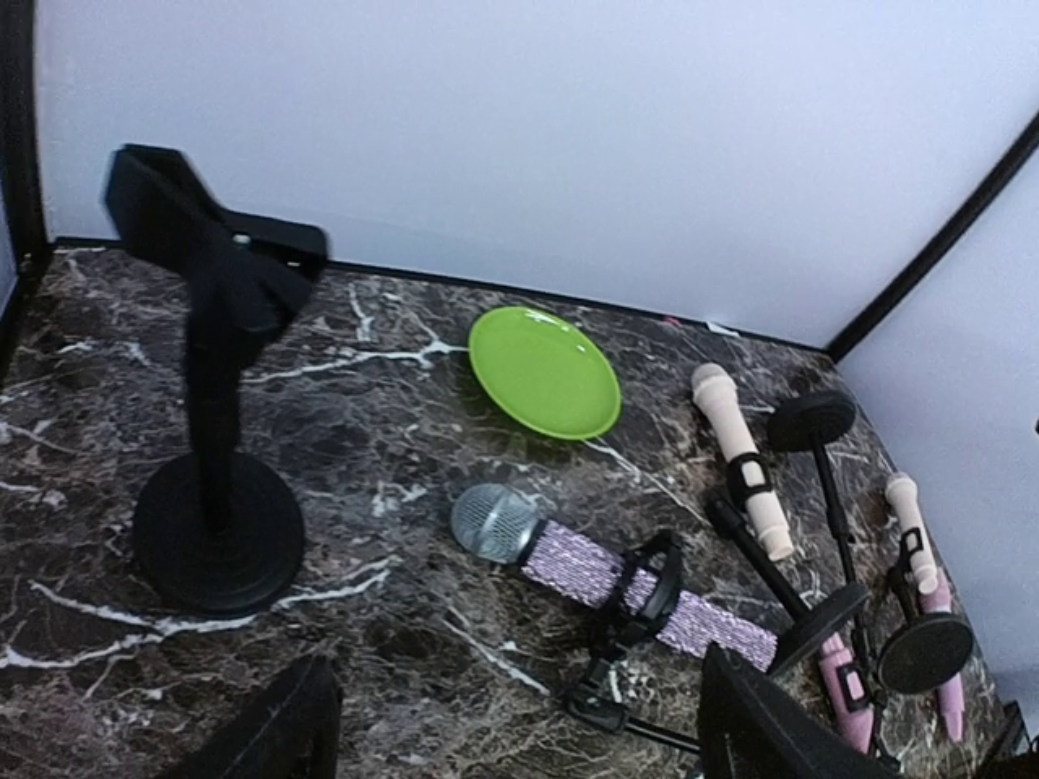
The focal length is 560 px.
1. How wide must the gripper open to fit around the green plate at (539, 365), in cm? Tell me briefly.
About 15.2 cm, judging by the image.
2. Work out how far the green plate at (539, 365) is from the camera's viewpoint. Measure in cm. Answer in a sentence.
The depth is 51.0 cm.
3. How far does the green plate at (539, 365) sit from the beige microphone at (903, 495), in cm? Tell me briefly.
Best guess: 55.5 cm.
4. Camera distance of the beige microphone at (903, 495), in cm? Answer in a sentence.
The depth is 62.4 cm.
